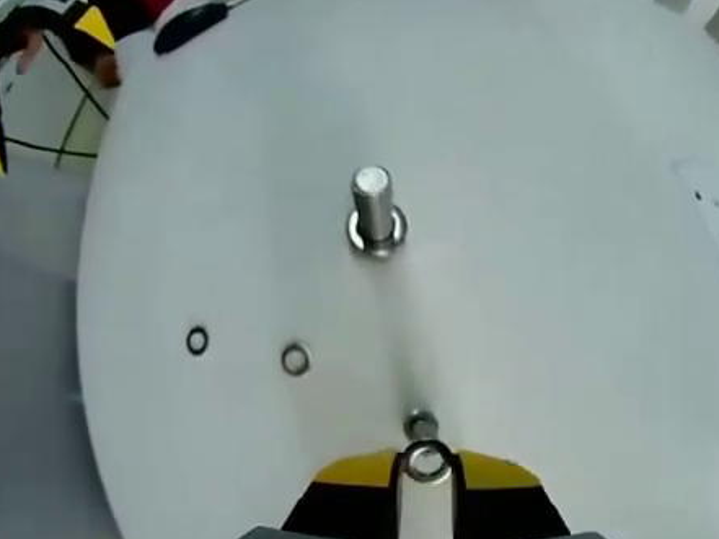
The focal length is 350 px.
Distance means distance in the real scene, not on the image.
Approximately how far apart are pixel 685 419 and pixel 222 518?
13.25 inches

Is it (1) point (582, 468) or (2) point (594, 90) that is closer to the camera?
(1) point (582, 468)

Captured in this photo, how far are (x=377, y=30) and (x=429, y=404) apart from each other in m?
0.350

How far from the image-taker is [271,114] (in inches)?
10.48

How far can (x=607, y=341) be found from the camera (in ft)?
0.589

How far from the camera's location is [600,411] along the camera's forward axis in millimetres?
165

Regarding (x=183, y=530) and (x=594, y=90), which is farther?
(x=594, y=90)

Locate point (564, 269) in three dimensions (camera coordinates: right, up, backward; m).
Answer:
(0.134, 0.002, -0.199)

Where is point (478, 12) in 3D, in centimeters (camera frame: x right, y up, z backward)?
(12.3, 31.1, -30.9)

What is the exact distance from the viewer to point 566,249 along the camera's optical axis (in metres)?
0.203

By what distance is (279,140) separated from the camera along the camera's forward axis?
254 mm

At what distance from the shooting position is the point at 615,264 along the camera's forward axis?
0.196 metres

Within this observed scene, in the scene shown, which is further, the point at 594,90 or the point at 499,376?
the point at 594,90

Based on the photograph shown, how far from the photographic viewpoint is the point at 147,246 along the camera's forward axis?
23.8cm

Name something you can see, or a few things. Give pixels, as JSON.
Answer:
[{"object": "washer", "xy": [429, 464]}]

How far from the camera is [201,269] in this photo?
0.738 feet

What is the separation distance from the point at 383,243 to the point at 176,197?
6.94 inches

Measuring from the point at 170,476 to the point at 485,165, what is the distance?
31.1cm
